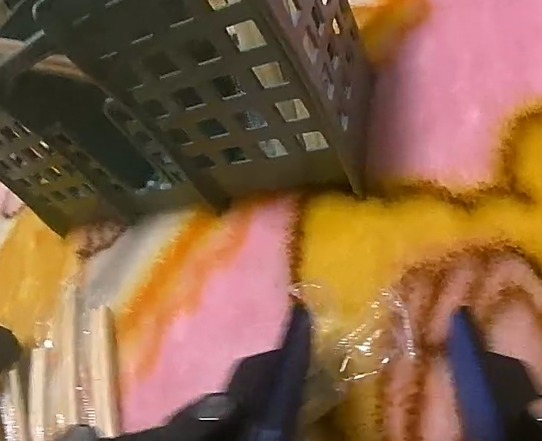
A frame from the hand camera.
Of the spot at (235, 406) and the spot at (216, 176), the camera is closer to the spot at (235, 406).
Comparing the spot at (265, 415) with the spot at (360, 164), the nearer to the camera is the spot at (265, 415).
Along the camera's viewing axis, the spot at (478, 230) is 12.6 centimeters out.
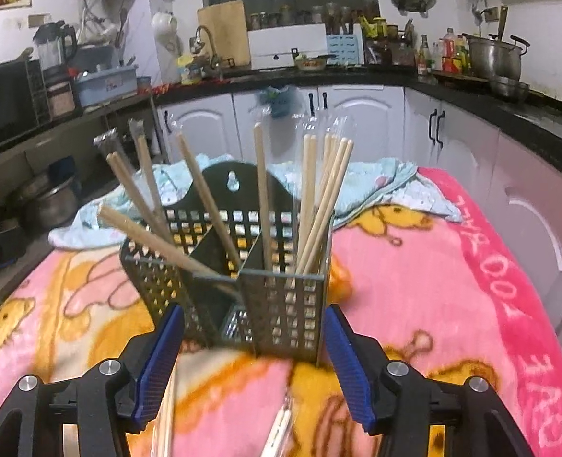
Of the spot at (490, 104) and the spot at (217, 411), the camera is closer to the spot at (217, 411).
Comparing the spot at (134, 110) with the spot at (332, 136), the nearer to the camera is the spot at (332, 136).
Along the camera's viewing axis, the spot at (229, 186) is 25.6 centimeters out.
